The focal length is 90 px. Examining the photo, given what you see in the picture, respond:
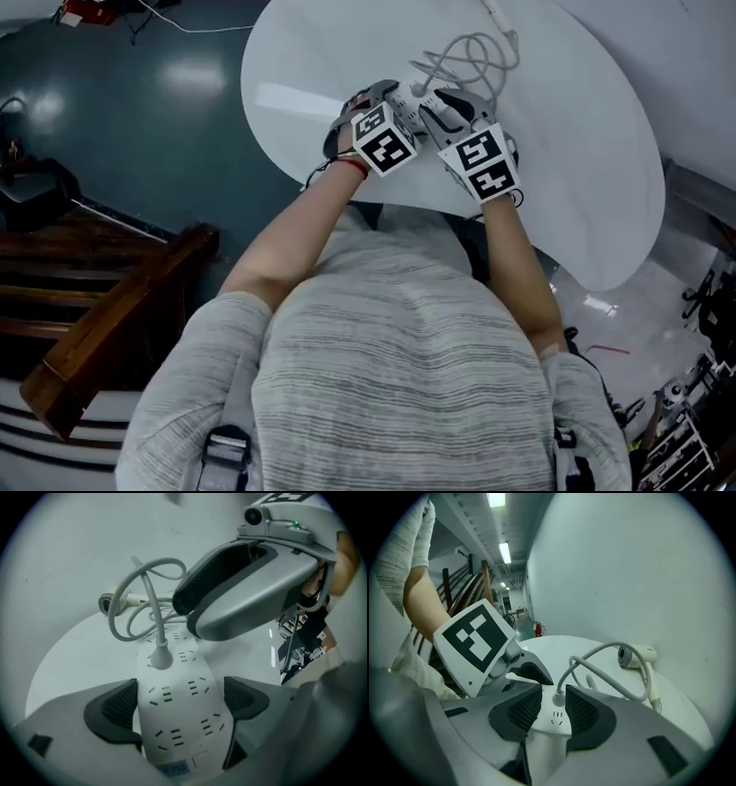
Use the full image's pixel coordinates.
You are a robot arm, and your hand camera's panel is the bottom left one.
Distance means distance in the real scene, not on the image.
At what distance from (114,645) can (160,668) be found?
0.119m

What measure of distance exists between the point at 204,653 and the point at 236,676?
67mm

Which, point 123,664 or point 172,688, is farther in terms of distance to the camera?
point 123,664

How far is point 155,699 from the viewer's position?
63mm

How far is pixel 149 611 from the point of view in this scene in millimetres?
259

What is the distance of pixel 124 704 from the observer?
0.048m

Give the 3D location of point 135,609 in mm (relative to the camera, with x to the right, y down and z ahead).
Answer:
(-162, -97, 260)

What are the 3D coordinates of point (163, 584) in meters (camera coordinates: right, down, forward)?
(-0.101, -0.268, 0.381)

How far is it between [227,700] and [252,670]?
0.102m

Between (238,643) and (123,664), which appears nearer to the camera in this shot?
(123,664)

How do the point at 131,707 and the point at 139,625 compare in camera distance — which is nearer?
the point at 131,707

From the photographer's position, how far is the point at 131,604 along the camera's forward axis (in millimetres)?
267

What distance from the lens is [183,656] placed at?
116mm

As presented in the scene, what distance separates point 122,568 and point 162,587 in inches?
7.92

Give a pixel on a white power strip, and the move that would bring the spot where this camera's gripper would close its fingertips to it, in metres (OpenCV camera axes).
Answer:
(180, 717), offset (-0.010, 0.017, -0.049)

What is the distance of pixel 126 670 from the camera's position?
0.115 m

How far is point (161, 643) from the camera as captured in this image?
3.34 inches

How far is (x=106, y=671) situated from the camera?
0.349 ft
